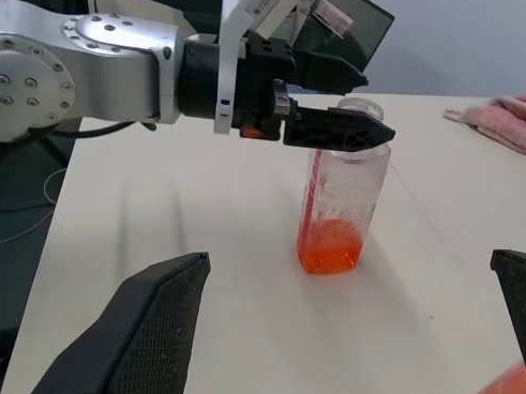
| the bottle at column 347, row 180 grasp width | 2 inches |
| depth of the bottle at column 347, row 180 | 12 inches |
